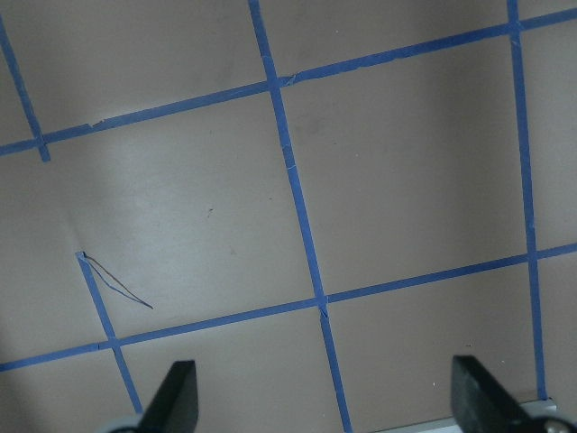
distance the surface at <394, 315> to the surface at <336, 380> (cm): 11
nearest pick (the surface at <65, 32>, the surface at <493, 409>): surface at <493, 409>
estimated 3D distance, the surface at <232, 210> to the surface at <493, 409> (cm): 36
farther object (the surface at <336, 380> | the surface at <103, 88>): surface at <336, 380>
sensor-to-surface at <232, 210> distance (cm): 45
